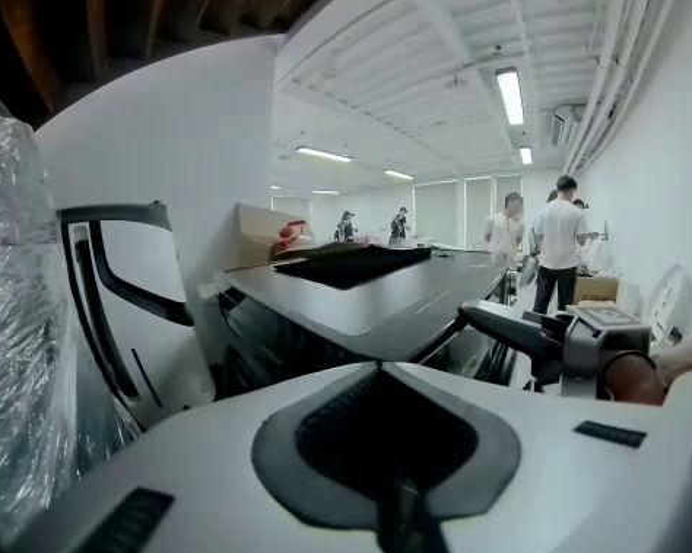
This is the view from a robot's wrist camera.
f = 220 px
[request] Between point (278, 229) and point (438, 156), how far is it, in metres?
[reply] Around 3.952 m, point to point.
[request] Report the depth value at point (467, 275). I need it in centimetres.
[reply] Looks like 34.8 cm.
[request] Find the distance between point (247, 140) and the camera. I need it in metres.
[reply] Close to 1.291 m.
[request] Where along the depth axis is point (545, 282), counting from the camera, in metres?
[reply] Its depth is about 1.631 m.
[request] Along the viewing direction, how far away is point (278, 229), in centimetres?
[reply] Maybe 145.8 cm.
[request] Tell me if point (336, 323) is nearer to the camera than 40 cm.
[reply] Yes.
